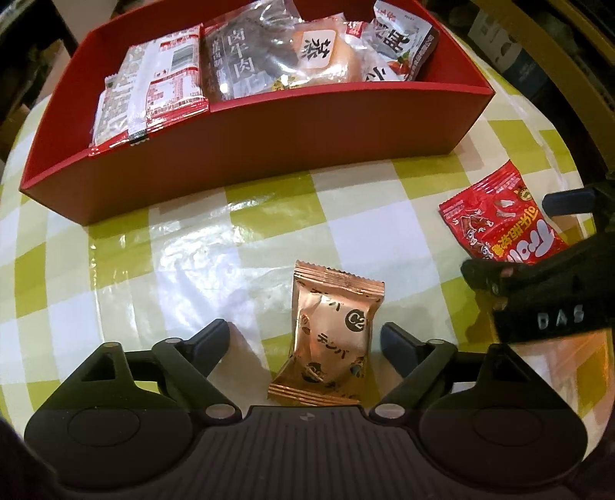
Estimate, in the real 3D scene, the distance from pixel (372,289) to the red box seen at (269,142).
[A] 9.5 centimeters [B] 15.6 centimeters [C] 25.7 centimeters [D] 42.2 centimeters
[A]
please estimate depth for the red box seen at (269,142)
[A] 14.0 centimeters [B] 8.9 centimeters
[A]
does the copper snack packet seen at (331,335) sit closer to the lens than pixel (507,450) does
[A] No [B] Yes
[A]
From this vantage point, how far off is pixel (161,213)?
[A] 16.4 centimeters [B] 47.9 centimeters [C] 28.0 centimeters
[A]
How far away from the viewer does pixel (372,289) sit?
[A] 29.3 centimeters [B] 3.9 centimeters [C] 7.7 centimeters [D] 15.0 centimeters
[D]
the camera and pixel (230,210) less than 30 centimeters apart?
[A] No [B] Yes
[B]
